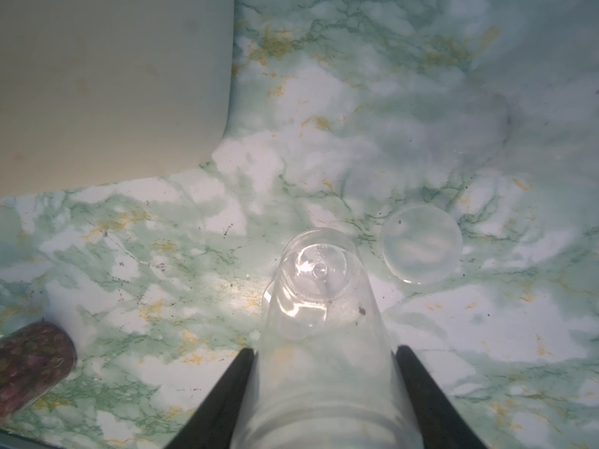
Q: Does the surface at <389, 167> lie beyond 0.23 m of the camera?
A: no
